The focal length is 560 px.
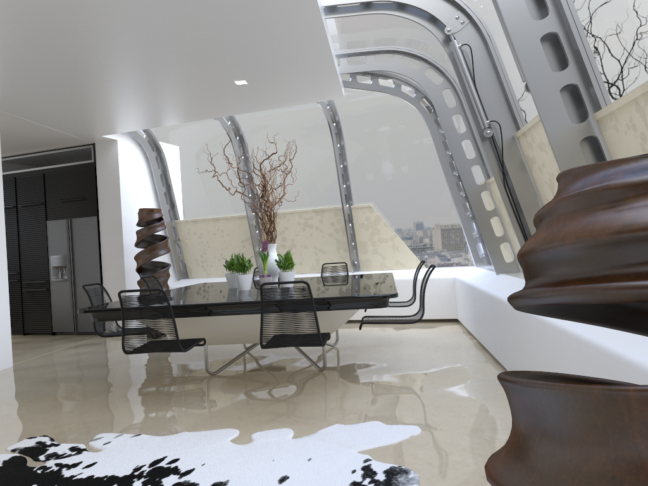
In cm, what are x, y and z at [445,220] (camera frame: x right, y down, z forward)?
(173, -32, 800)

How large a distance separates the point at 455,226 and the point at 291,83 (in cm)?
331

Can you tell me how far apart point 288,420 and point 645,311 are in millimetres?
2899

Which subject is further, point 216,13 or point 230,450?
point 216,13

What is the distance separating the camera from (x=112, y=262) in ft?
27.5

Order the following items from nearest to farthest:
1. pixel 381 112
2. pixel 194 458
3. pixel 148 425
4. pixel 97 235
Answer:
pixel 194 458
pixel 148 425
pixel 381 112
pixel 97 235

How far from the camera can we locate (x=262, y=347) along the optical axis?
391cm

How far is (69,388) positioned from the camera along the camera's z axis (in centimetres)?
502

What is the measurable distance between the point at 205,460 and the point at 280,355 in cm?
294

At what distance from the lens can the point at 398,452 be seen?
119 inches

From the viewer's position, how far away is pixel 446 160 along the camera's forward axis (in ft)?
24.8

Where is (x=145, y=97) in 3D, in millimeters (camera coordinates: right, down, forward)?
(-1975, -1611, 6199)

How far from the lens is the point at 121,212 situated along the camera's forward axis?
8.31 m

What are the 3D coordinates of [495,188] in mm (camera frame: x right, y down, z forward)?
(1754, -552, 5728)

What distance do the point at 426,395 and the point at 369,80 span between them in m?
4.49

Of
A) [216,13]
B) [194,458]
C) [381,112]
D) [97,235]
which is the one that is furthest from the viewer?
[97,235]

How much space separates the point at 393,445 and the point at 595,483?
8.33ft

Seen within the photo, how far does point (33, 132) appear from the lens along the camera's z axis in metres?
7.54

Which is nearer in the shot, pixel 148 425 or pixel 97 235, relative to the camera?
pixel 148 425

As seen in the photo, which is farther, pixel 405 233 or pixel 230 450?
pixel 405 233

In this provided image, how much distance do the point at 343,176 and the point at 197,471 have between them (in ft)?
19.1

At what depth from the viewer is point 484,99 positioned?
4450 mm

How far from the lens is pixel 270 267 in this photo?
5.71 metres
